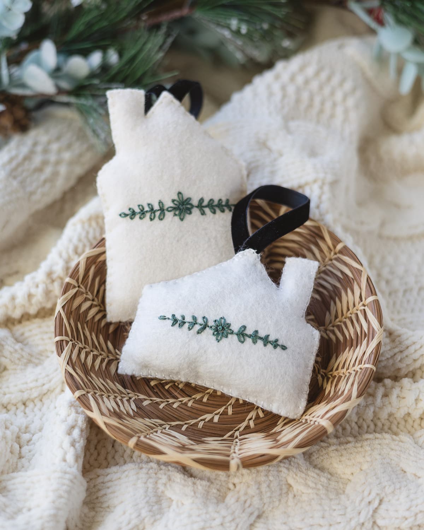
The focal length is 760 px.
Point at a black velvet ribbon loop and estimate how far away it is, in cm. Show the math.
Position in the image: (273, 224)
Opposite edges: (233, 238), (306, 196)
Span in the image = √((306 − 233)² + (238 − 196)²) = 84 px
Physical span ≈ 4.0 cm
Depth = focal length × physical span ÷ span in the image = 760 × 4.0 ÷ 84 = 36.2 cm
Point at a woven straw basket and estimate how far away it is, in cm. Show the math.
Position in the image: (213, 411)
Opposite edges: (73, 392), (380, 336)
Span in the image = √((380 − 73)² + (392 − 336)²) = 312 px
Physical span ≈ 14.1 cm
Depth = focal length × physical span ÷ span in the image = 760 × 14.1 ÷ 312 = 34.3 cm
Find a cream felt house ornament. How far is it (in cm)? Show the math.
Position in the image: (163, 196)
Opposite edges: (131, 319), (171, 90)
Span in the image = √((171 − 131)² + (319 − 90)²) = 232 px
Physical span ≈ 11.0 cm
Depth = focal length × physical span ÷ span in the image = 760 × 11.0 ÷ 232 = 36.0 cm
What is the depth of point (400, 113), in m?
0.469
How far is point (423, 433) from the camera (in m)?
0.342
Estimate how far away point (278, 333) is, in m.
0.327
